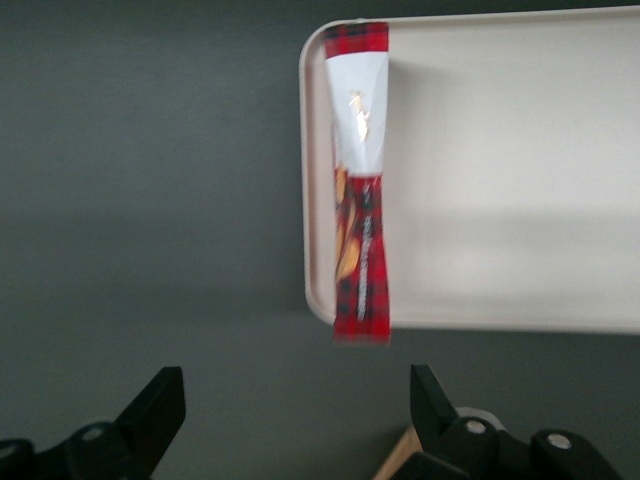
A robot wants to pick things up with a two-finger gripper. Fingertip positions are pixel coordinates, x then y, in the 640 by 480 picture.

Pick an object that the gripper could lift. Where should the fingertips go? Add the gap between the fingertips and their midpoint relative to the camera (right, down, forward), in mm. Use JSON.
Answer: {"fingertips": [[322, 191], [396, 189]], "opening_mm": 52, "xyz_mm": [26, -39, 276]}

